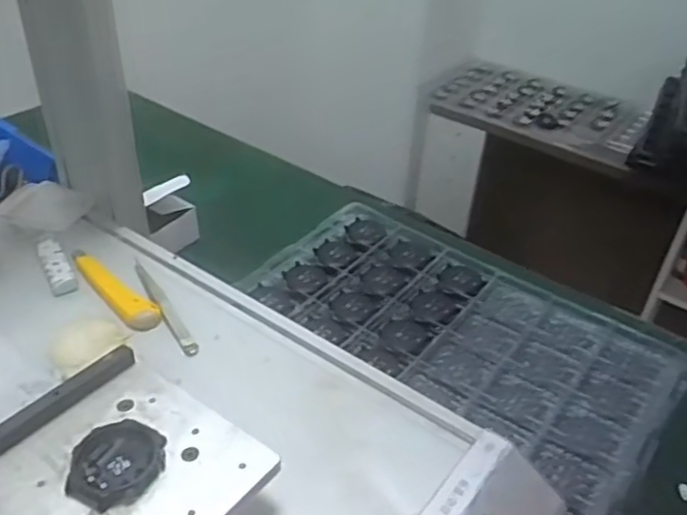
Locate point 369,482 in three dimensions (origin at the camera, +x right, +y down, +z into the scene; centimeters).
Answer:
(1.7, 14.9, 44.8)

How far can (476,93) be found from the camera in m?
1.429

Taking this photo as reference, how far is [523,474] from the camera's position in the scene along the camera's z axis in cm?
46.0

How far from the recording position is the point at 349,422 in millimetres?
488

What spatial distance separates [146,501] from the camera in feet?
1.237

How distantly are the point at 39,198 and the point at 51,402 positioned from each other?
302mm

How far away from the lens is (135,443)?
0.401 metres

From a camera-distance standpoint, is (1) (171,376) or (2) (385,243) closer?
(1) (171,376)

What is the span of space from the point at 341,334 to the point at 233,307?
0.174m

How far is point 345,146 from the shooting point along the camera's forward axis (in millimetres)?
1732

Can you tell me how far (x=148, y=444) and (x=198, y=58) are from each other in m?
1.560

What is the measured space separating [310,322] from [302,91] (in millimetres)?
1122

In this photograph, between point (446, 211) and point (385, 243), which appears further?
point (446, 211)

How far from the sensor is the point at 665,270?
1.223 meters

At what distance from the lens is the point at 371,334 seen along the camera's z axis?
0.722m

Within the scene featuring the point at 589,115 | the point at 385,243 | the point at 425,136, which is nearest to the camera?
the point at 385,243

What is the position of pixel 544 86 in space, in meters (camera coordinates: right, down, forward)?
(0.438, -0.373, 1.478)

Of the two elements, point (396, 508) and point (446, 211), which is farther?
point (446, 211)

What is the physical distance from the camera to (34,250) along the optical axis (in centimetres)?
59.8

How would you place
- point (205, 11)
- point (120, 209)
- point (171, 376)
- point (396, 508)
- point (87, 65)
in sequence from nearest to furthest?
point (396, 508) < point (171, 376) < point (87, 65) < point (120, 209) < point (205, 11)

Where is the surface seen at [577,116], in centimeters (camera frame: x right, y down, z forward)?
(45.6, -27.5, 132.2)

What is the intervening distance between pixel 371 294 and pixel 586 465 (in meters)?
0.295

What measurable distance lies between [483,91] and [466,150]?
138mm
